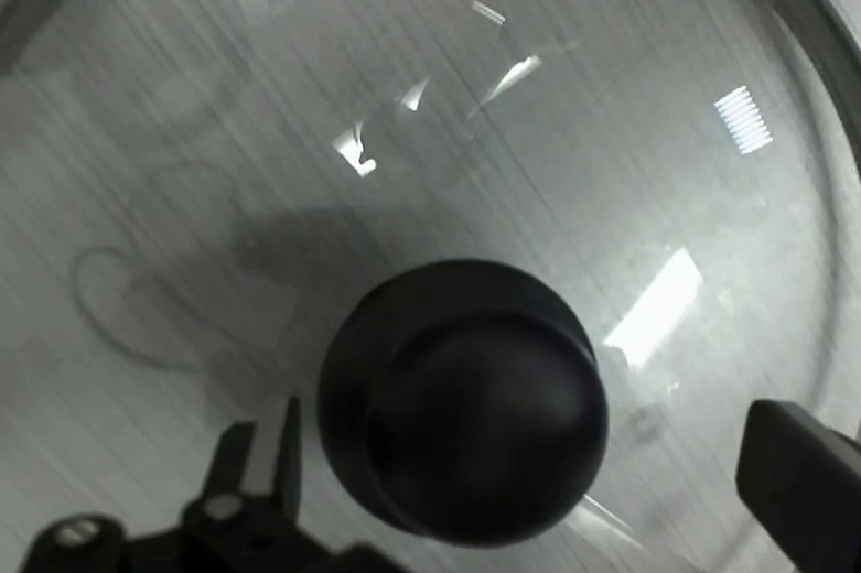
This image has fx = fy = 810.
Toward the round black knob, does the lid need to move up or down in the image? down
Is the round black knob narrow enough to fit between fingers that open to 0.03 m? Yes or no? no
Locate the lid first; is the round black knob on its left or right side in the image? right
